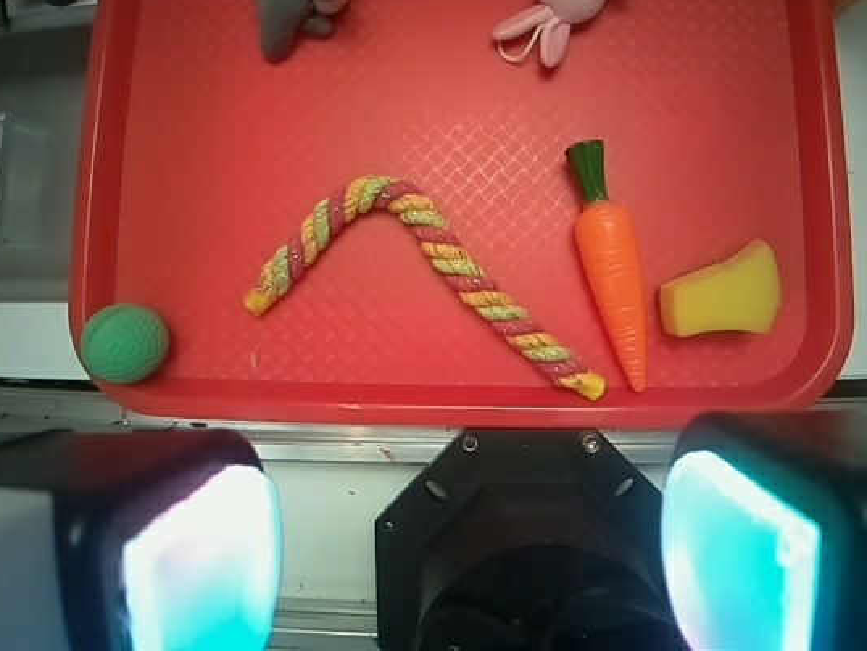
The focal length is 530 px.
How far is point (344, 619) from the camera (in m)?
0.284
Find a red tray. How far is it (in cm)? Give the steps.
Position in the image: (703, 78)
Opposite edges: (82, 153), (842, 153)
Apparent span = 842 - 82 = 760 px
Physical span ≈ 42.7 cm
Depth = focal length × physical span / apparent span = 530 × 42.7 / 760 = 29.8 cm
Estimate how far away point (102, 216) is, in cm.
29.3
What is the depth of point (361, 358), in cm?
29.0
